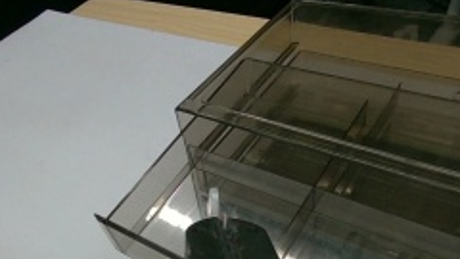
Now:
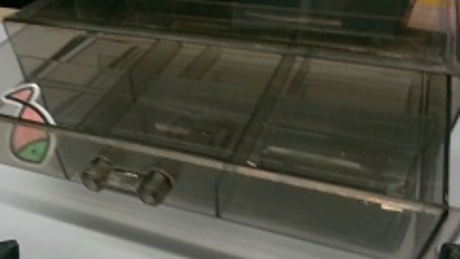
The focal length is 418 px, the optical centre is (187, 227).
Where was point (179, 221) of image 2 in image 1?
out of view
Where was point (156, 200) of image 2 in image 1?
out of view
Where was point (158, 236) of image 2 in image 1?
out of view
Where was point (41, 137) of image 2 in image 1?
out of view
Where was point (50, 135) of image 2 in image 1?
out of view
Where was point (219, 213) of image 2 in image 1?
out of view
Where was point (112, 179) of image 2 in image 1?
out of view
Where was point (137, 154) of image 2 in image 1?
out of view
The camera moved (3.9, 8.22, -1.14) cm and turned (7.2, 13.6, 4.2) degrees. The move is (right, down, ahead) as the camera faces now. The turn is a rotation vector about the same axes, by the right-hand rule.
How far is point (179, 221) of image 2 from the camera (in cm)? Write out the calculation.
Same point in image 1: out of view, so can't triangulate
Depth ≈ 26.0 cm
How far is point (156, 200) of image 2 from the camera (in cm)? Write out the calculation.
Same point in image 1: out of view, so can't triangulate
Depth ≈ 15.6 cm
